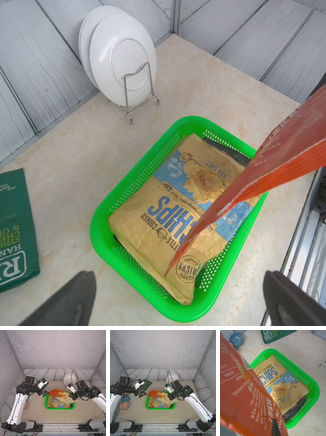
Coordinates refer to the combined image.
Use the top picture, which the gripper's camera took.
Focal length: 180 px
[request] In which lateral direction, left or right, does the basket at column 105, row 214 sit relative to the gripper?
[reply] Left
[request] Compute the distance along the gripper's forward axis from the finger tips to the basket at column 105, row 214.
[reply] 22.0 cm
